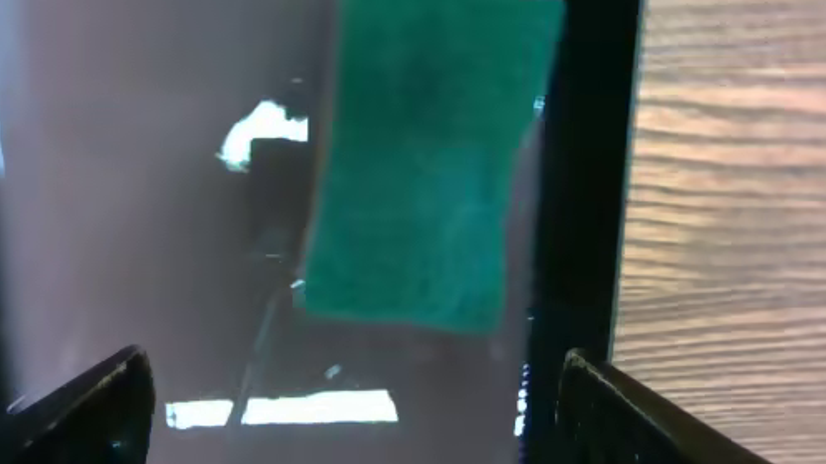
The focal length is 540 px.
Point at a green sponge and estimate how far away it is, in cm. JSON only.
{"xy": [449, 37], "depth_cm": 13.1}
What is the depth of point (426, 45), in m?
0.131
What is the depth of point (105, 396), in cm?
7.8
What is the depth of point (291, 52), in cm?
15.6
